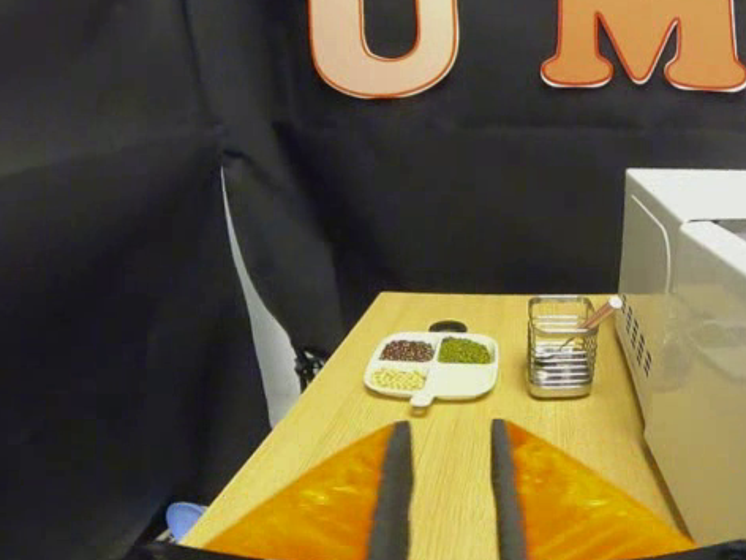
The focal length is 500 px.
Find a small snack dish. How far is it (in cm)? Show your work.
Location: (432, 364)
Opposite edges: (365, 371), (496, 367)
Size in pixels = sqrt((496 - 365)^2 + (371 - 367)^2) = 131 px
Actual size: about 15.9 cm
Depth = focal length * actual size / size in pixels = 500 * 15.9 / 131 = 60.7 cm
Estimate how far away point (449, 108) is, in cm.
84.3
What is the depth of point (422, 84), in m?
0.838
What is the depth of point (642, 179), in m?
0.555
